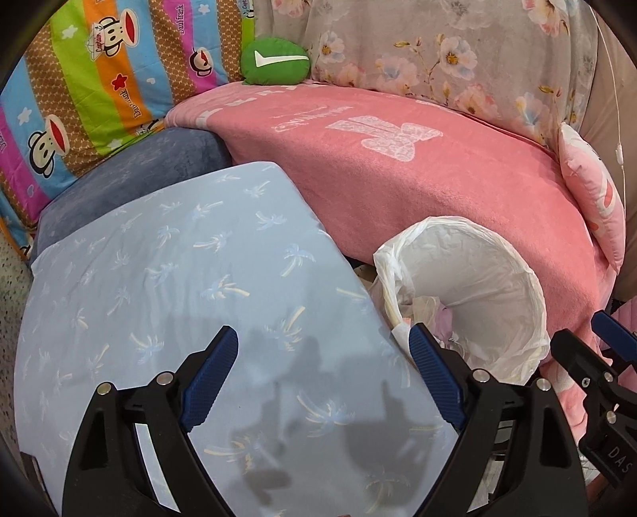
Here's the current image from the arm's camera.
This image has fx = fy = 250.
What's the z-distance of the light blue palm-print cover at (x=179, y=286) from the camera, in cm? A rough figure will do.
About 26 centimeters.
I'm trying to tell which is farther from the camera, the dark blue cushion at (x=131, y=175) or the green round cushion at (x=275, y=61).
The green round cushion is further.
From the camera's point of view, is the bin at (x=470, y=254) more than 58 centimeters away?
no
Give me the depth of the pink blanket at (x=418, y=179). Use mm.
366 millimeters.
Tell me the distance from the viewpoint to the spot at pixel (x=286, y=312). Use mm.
About 246 millimeters from the camera.
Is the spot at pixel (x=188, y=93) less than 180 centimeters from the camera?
yes
